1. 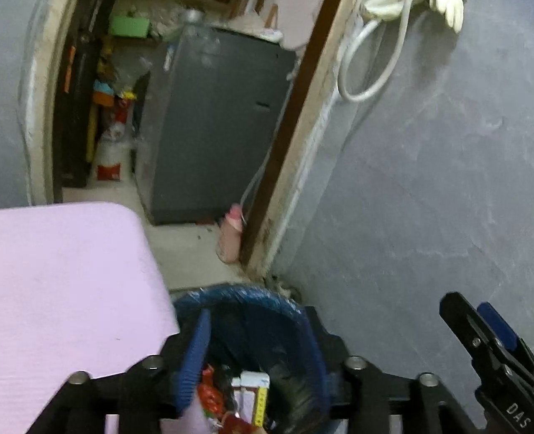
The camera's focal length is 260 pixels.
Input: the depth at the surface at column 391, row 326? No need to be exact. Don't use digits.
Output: twenty-three inches
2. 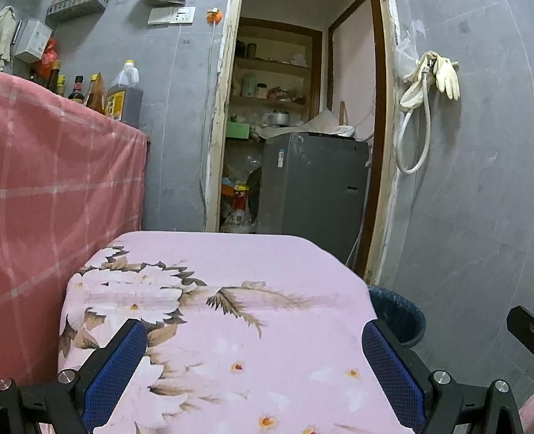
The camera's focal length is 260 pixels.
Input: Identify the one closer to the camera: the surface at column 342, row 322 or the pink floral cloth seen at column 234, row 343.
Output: the pink floral cloth seen at column 234, row 343
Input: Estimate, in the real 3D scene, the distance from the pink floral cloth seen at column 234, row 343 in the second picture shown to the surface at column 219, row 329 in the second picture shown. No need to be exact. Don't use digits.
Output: one inch
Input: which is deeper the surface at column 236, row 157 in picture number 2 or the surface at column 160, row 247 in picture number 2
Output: the surface at column 236, row 157 in picture number 2
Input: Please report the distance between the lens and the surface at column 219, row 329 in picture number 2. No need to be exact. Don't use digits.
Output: nine inches
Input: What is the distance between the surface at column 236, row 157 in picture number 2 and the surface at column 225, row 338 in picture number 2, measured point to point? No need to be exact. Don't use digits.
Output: seventy-five inches
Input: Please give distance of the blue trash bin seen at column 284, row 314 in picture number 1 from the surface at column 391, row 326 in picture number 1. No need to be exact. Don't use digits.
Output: sixteen inches
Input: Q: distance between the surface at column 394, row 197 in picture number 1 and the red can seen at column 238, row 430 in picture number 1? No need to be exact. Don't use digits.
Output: twenty-five inches
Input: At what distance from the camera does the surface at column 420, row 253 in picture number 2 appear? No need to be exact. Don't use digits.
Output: thirty-seven inches
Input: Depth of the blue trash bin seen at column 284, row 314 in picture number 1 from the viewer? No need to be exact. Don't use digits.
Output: fifteen inches
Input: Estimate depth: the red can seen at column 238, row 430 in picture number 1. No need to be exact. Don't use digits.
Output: thirteen inches
